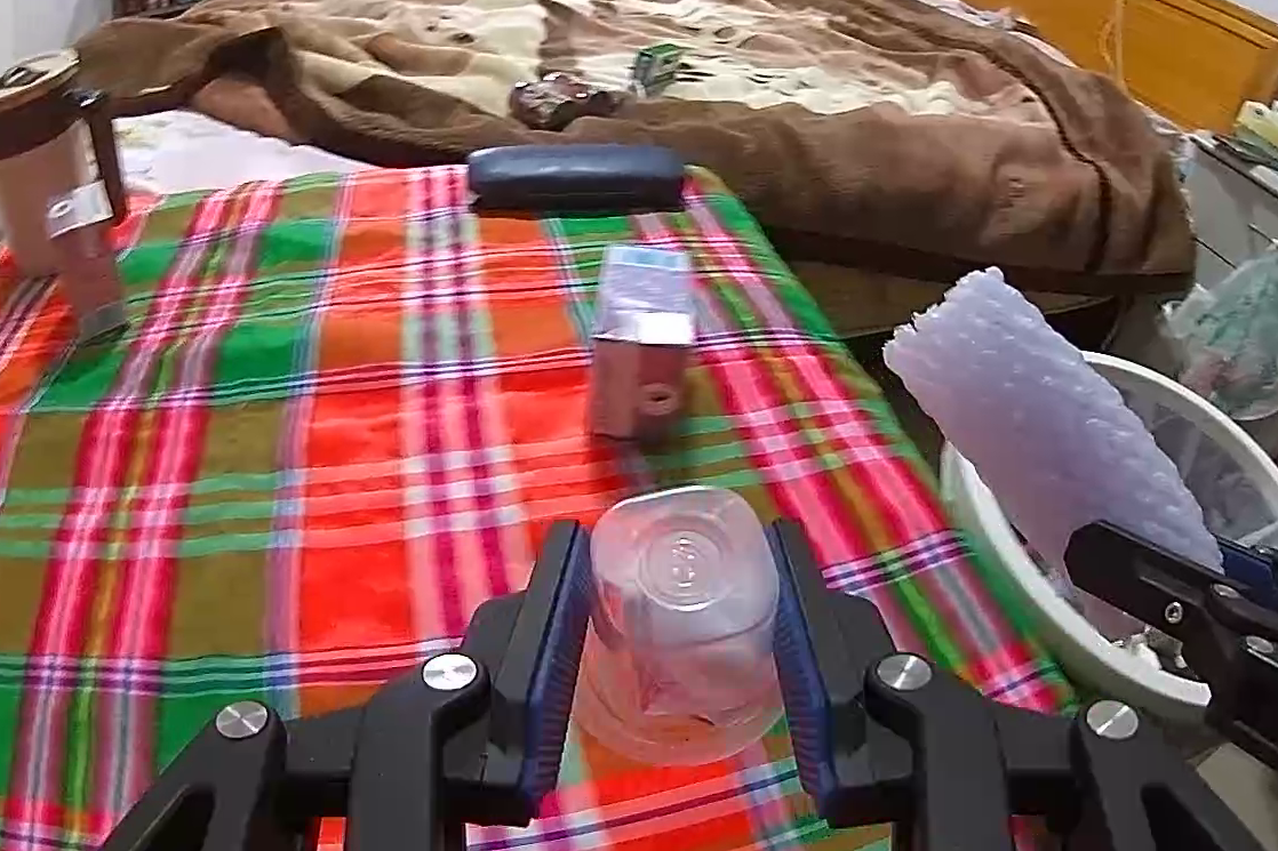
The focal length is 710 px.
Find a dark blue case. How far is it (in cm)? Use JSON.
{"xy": [575, 175], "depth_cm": 44.2}
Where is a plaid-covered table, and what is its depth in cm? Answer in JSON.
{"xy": [232, 470], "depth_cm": 24.0}
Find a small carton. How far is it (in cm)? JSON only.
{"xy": [89, 277], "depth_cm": 26.7}
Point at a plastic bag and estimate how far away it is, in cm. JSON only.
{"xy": [1244, 328], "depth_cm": 79.5}
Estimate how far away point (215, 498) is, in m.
0.227
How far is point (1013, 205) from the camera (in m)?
0.846
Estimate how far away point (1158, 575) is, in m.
0.135
